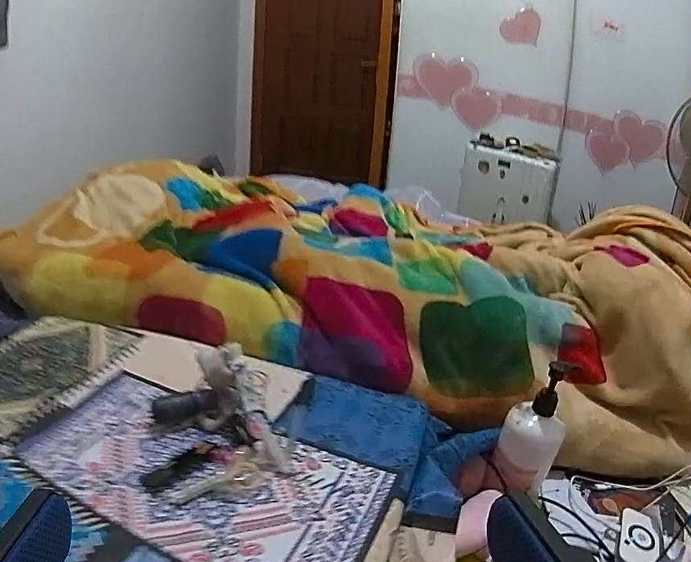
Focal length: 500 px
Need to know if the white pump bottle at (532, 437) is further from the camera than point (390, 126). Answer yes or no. No.
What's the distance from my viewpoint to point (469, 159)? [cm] About 185.8cm from the camera.
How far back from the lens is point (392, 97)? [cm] The camera is 215.7cm from point (392, 97).
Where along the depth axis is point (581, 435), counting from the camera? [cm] Depth: 56.0cm.
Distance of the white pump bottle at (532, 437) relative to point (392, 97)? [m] It's about 1.954m.
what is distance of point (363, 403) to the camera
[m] 0.510m, roughly.
